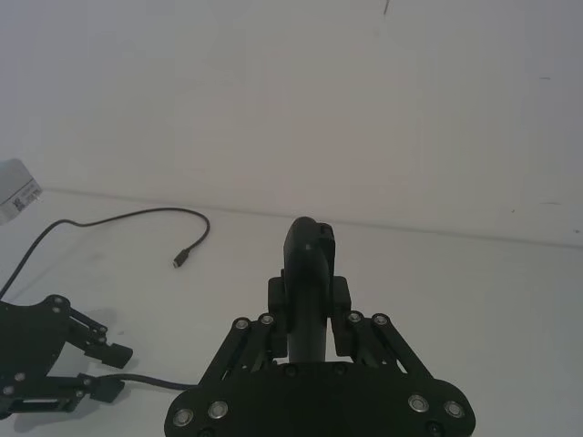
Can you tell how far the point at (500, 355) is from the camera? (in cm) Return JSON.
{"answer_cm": 36.0}

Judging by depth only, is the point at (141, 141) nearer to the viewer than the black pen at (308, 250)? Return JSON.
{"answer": false}

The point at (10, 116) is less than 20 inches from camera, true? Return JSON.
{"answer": false}

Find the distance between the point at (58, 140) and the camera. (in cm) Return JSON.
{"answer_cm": 64.6}

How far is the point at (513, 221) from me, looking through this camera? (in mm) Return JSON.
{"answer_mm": 581}

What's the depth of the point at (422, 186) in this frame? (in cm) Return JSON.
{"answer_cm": 58.7}

